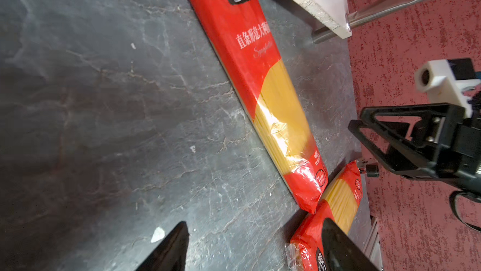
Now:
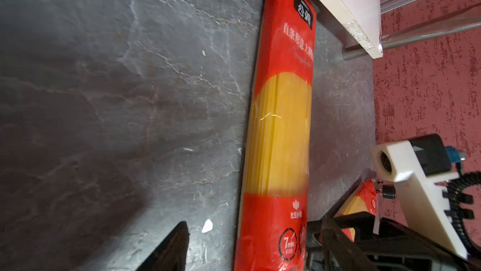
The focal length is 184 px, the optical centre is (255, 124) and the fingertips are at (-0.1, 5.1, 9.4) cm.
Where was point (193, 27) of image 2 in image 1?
[115, 18]
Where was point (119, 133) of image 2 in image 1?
[20, 146]
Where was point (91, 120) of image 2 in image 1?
out of view
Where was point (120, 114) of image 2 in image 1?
[18, 124]
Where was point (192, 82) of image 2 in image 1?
[120, 80]
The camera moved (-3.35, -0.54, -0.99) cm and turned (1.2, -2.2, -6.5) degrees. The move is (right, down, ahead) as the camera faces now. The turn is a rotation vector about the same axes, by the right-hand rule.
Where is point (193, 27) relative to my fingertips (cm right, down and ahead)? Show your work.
Match in image 1: (115, 18)
Lens distortion: small
With the camera's turn undone = (115, 18) rotated by (-1.2, 2.2, 6.5) degrees = (139, 12)
Disparity in x = 139 - 193 = -54 px
Pixels from centre = 139 - 255 = -116 px
Depth = (focal length * move right - pixels from centre * move ahead) / disparity = (184 * (-3.35) - (-116) * (-0.99)) / (-54) = (-616.4 - 114.84) / (-54) = -731.24 / (-54) = 13.5 cm
Right of the camera ~ -4.6 cm
Down from the camera ~ -6.7 cm
Offset = (right, down, depth) - fingertips = (-4.6, -6.7, 13.5) - (-0.1, 5.1, 9.4) = (-4.5, -11.8, 4.1) cm
Is that point where the fingertips would close? no
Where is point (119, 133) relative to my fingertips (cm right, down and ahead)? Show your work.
Match in image 1: (20, 146)
Lens distortion: small
With the camera's turn undone = (20, 146) rotated by (-1.2, 2.2, 6.5) degrees = (36, 124)
Disparity in x = 36 - 119 = -83 px
Pixels from centre = 36 - 255 = -219 px
Depth = (focal length * move right - pixels from centre * move ahead) / disparity = (184 * (-3.35) - (-219) * (-0.99)) / (-83) = (-616.4 - 216.81) / (-83) = -833.21 / (-83) = 10.0 cm
Right of the camera = (x - centre x) * depth / focal length = (119 - 255) * 10.0 / 184 = -7.4 cm
Down from the camera = (y - centre y) * depth / focal length = (133 - 124) * 10.0 / 184 = 0.5 cm
Offset = (right, down, depth) - fingertips = (-7.4, 0.5, 10.0) - (-0.1, 5.1, 9.4) = (-7.3, -4.6, 0.6) cm
Is that point where the fingertips would close? no
